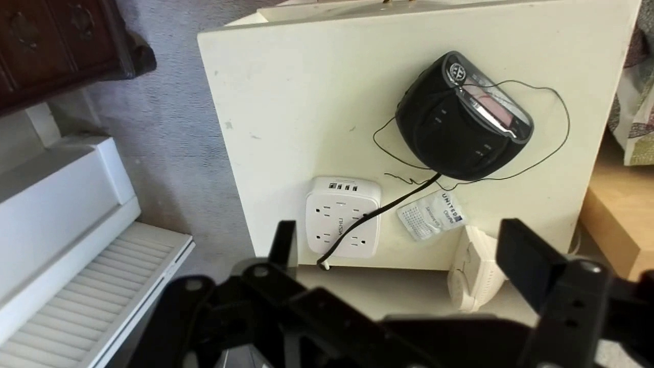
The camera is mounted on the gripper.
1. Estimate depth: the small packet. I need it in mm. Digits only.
511
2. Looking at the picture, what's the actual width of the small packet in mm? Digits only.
78
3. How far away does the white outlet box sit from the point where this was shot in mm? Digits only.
483
